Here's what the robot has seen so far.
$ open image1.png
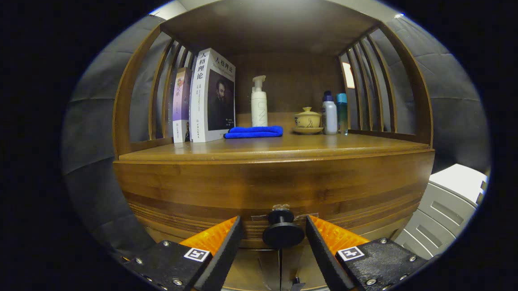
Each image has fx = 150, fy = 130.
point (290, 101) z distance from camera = 49.8 centimetres
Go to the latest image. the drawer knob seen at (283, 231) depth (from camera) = 9.9 centimetres
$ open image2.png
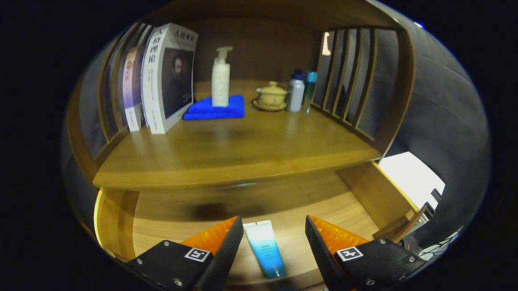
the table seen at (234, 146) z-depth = 21.5 centimetres
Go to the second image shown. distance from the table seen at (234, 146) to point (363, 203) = 29.8 centimetres
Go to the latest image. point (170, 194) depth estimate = 24.7 centimetres
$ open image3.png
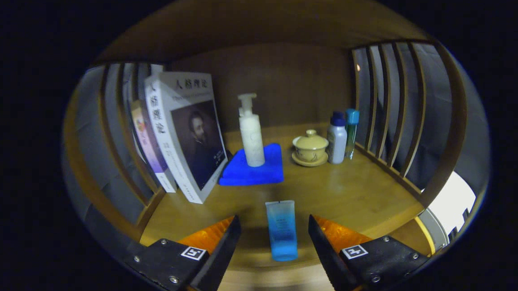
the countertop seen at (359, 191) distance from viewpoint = 22.0 centimetres
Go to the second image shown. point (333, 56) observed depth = 32.4 centimetres
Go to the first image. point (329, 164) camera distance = 12.6 centimetres
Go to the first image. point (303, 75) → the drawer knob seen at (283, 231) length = 55.7 centimetres
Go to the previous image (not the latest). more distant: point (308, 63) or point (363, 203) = point (308, 63)
